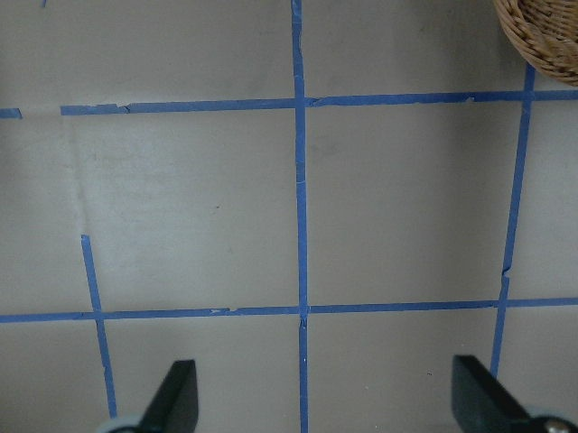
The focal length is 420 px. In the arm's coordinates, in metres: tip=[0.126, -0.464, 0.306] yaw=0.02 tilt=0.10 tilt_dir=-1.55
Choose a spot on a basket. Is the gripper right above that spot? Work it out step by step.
Basket: pixel (540, 27)
Spot straight below the gripper: (302, 209)
Offset right in the picture ≈ 0.232 m
Offset up in the picture ≈ 0.179 m
Picture right, in the arm's axes = (cos(yaw), sin(yaw)) = (cos(0.02), sin(0.02)) = (1.000, 0.020)
Picture up, in the arm's axes = (-sin(yaw), cos(yaw)) = (-0.020, 1.000)
Move = offset right × picture right + offset up × picture up = 0.232 × (1.000, 0.020) + 0.179 × (-0.020, 1.000) = (0.228, 0.184) m
New position = tip + move = (0.126, -0.464) + (0.228, 0.184) = (0.354, -0.280) m
Length of the move = √(0.228² + 0.184²) = 0.293 m
Lined up (within 0.02 m)? 0.293 ≥ 0.02, so no
